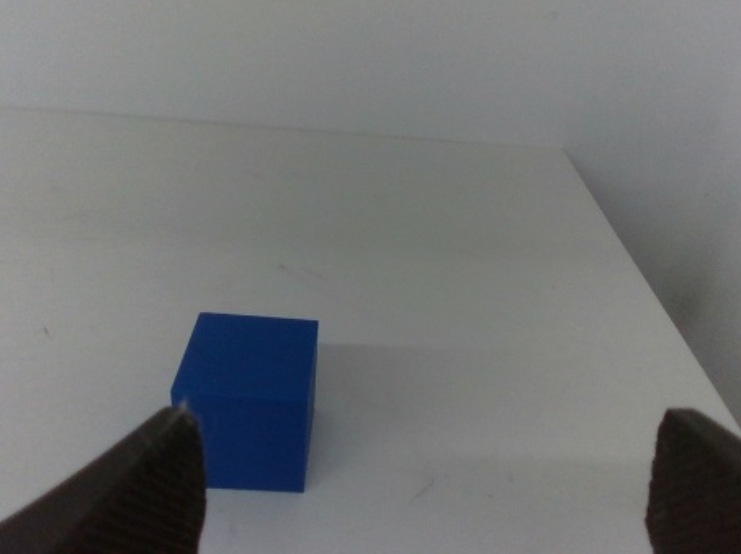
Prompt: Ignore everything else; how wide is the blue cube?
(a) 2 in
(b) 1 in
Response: (a) 2 in

